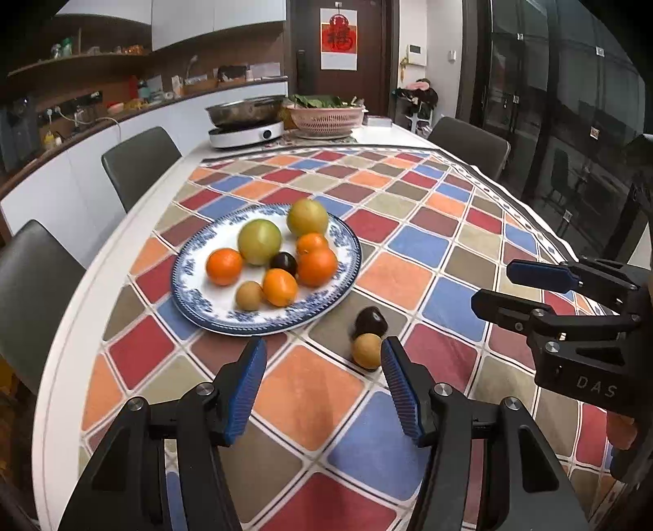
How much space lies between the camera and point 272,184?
1.448ft

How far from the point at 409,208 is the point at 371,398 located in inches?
11.85

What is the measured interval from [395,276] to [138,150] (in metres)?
0.903

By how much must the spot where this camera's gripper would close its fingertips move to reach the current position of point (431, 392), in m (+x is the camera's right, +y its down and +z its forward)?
(0.037, 0.005, -0.056)

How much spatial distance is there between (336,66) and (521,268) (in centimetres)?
242.3

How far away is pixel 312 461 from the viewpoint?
13.7 centimetres

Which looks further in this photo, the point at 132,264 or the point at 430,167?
the point at 430,167

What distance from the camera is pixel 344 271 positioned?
0.252m

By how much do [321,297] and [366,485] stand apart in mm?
161

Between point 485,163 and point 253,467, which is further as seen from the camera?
point 485,163

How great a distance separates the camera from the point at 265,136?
632 millimetres

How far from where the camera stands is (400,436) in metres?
0.147

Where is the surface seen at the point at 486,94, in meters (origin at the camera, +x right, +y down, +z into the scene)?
(1.198, -1.354, 1.179)

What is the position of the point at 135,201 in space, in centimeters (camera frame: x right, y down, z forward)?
(-58.9, -23.9, 59.5)

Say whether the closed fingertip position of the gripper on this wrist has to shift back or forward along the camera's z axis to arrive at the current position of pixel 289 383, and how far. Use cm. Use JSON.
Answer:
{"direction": "forward", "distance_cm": 5.0}

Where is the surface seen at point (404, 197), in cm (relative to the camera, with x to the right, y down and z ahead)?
(13.8, -13.7, 39.8)

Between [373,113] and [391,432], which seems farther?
[373,113]

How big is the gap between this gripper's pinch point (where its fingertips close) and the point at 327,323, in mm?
91

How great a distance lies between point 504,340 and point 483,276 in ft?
0.303

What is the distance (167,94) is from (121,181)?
4.778ft

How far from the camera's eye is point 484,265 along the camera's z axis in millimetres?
276

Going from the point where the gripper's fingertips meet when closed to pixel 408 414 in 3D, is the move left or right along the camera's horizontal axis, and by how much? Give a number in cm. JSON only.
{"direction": "right", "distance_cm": 2.9}

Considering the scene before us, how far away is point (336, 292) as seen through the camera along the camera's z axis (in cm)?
22.9

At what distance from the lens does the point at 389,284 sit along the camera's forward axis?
25.3 cm

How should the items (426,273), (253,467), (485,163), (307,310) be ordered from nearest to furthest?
1. (253,467)
2. (307,310)
3. (426,273)
4. (485,163)

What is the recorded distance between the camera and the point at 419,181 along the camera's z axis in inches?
18.04

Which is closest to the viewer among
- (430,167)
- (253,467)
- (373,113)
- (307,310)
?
(253,467)
